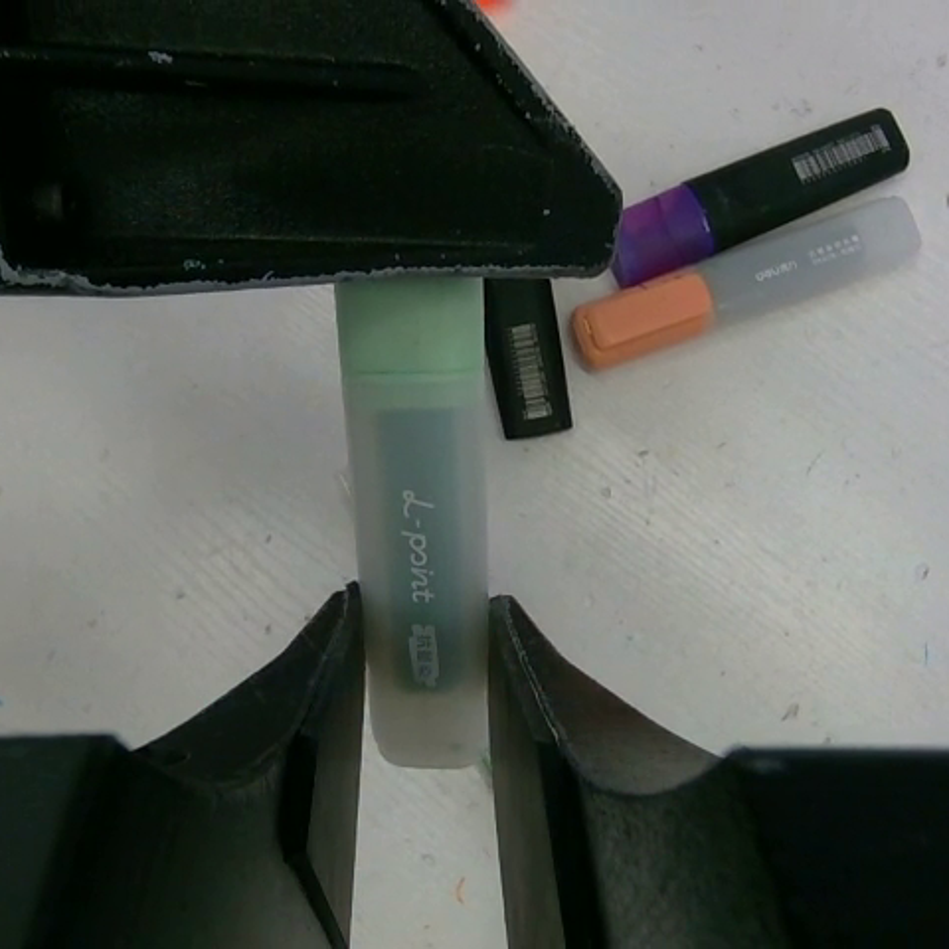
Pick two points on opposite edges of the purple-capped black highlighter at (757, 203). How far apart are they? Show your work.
True span: about 2.6 cm
Edge pixels: (740, 161), (769, 230)
Apparent span = sqrt((769 - 740)^2 + (230 - 161)^2) = 75 px
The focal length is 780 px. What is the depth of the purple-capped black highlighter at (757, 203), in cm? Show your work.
Depth = focal length * true span / apparent span = 780 * 2.6 / 75 = 27.0 cm
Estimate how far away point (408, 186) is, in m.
0.101
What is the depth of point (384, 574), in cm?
13.4
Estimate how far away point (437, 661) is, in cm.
13.8
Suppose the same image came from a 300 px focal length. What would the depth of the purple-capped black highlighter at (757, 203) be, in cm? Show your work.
Depth = focal length * true span / apparent span = 300 * 2.6 / 75 = 10.4 cm
